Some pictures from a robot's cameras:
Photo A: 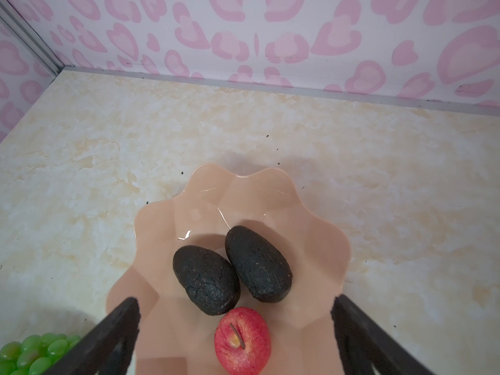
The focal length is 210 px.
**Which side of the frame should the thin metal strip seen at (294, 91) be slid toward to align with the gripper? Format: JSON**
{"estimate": "left"}

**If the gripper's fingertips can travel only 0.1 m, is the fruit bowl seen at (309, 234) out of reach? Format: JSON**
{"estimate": true}

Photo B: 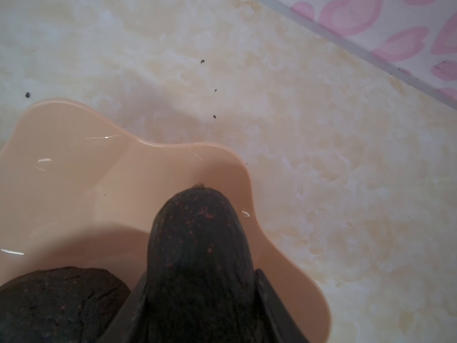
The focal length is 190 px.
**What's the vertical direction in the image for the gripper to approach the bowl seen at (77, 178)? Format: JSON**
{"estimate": "up"}

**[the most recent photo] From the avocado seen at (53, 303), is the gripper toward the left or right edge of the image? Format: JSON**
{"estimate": "right"}

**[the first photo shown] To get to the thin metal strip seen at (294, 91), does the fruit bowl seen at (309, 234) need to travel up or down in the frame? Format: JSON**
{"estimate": "up"}

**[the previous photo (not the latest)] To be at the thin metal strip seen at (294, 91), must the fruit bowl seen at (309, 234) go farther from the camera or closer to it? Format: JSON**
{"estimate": "farther"}

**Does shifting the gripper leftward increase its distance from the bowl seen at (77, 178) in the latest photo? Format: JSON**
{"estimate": false}

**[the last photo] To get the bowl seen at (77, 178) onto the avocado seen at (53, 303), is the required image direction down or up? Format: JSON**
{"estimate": "down"}

